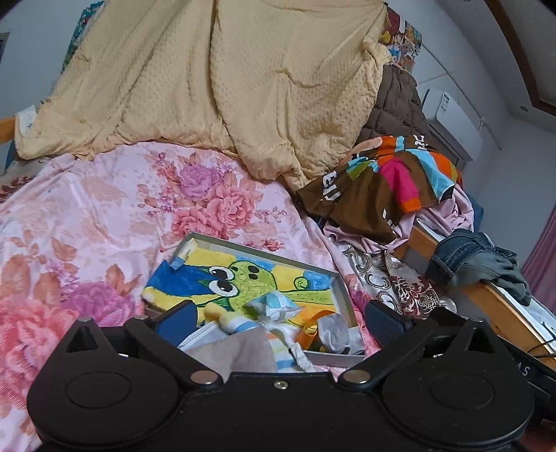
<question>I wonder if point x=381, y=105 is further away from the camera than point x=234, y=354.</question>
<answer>Yes</answer>
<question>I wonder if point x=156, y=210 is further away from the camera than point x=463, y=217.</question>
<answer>No</answer>
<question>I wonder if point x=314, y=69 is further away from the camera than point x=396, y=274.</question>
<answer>Yes</answer>
